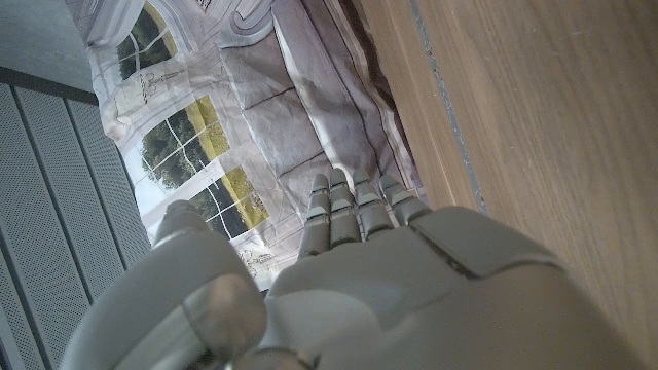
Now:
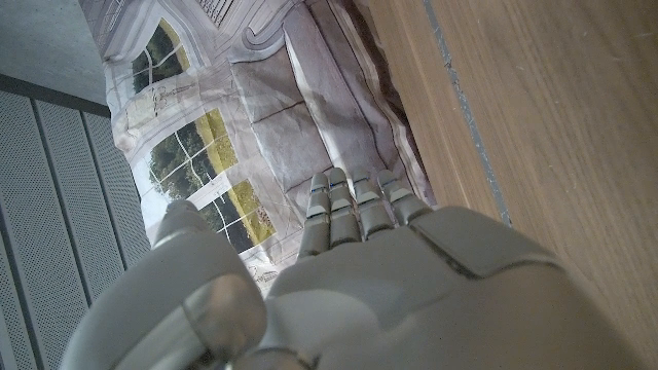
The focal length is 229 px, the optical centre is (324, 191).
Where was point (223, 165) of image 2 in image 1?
[216, 152]
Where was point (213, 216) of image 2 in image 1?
[207, 202]
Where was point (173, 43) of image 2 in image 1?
[159, 27]
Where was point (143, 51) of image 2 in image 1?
[128, 36]
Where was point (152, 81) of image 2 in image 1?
[139, 67]
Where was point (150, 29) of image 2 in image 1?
[134, 12]
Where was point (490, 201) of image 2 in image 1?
[466, 182]
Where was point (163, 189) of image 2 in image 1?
[157, 177]
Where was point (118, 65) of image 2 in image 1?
[103, 50]
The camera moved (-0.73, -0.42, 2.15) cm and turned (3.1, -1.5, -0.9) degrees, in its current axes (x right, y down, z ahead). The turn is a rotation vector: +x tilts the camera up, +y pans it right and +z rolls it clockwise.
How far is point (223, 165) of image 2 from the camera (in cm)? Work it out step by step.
Same point in image 1: (216, 152)
Lens distortion: small
With the camera's turn undone = (216, 152) rotated by (-3.1, 1.5, 0.9) degrees = (225, 163)
Shift in x = 225 − 223 = 2 px, too small to triangulate
Depth by eye ≈ 57.1 cm
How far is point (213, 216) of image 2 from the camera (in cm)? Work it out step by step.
Same point in image 1: (207, 202)
Lens distortion: small
With the camera's turn undone = (207, 202) rotated by (-3.1, 1.5, 0.9) degrees = (214, 212)
Shift in y = 212 − 216 = -4 px, too small to triangulate
Depth by eye ≈ 61.9 cm
